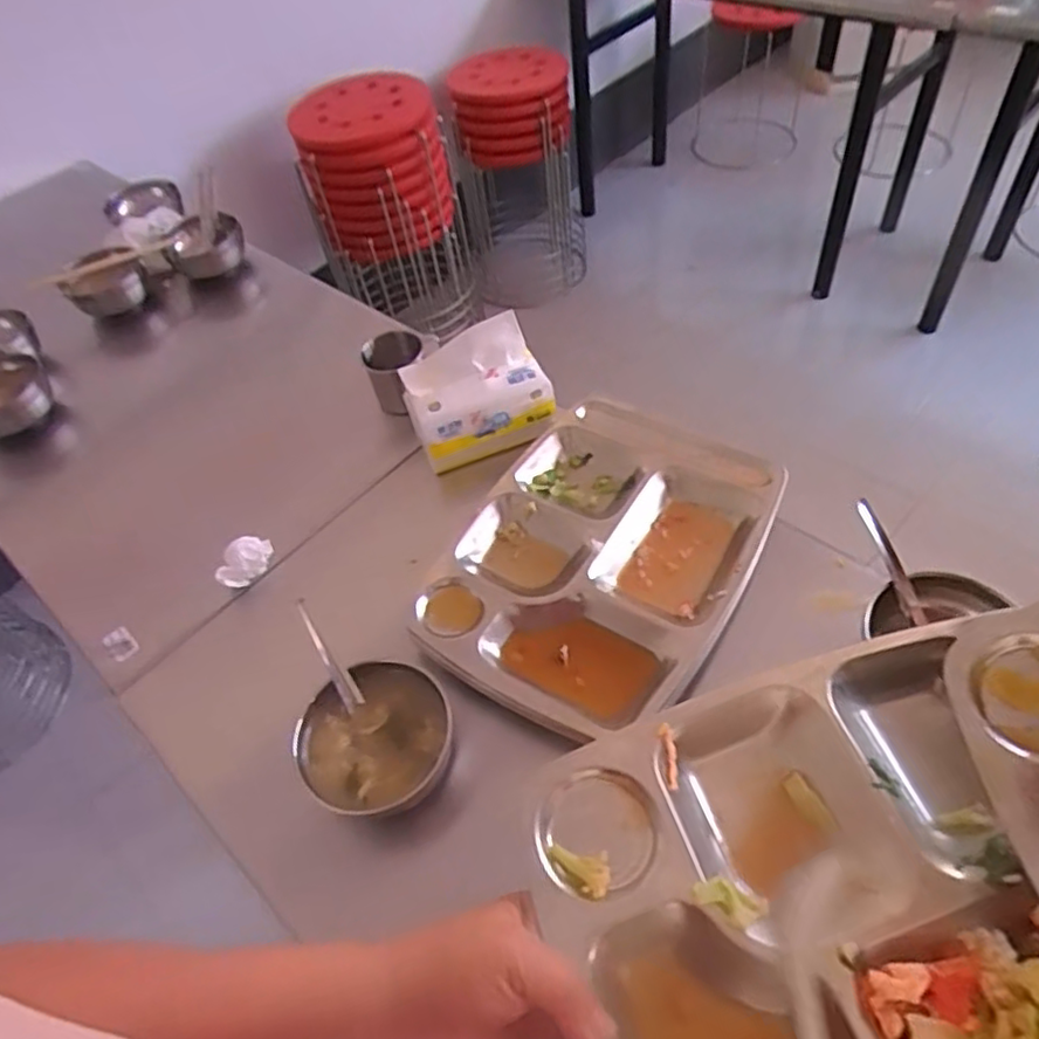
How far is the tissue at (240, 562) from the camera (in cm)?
71.8
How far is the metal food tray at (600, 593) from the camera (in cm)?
68.0
